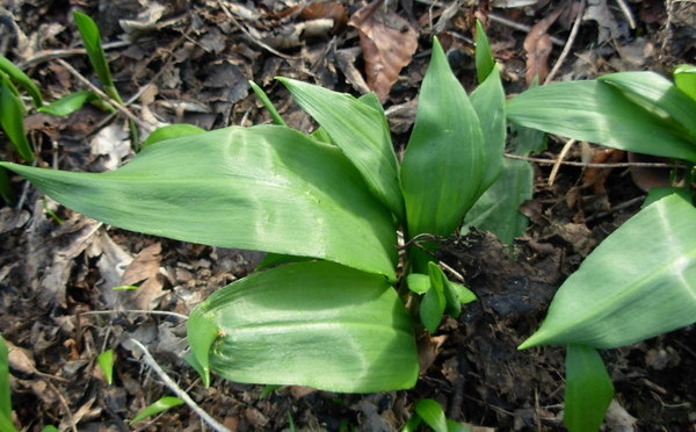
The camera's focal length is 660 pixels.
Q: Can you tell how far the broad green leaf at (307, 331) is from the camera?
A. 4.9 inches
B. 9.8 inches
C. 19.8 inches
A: B.
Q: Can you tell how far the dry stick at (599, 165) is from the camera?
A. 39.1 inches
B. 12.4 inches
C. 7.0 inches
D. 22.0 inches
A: B.
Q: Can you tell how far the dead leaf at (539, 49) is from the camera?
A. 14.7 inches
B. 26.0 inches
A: A.
